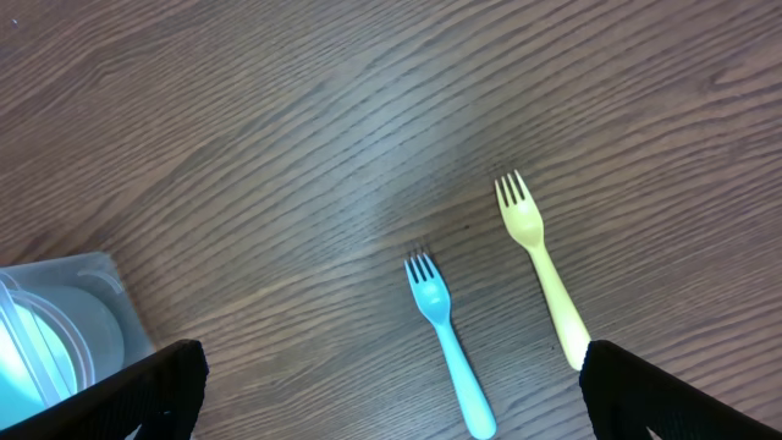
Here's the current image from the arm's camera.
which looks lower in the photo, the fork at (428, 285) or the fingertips the fingertips
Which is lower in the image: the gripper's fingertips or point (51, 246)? the gripper's fingertips
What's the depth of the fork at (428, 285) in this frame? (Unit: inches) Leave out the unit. 11.6
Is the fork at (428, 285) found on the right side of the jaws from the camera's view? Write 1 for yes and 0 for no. 1
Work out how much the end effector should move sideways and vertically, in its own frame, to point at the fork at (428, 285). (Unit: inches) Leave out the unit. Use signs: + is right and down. 1.1, 3.8
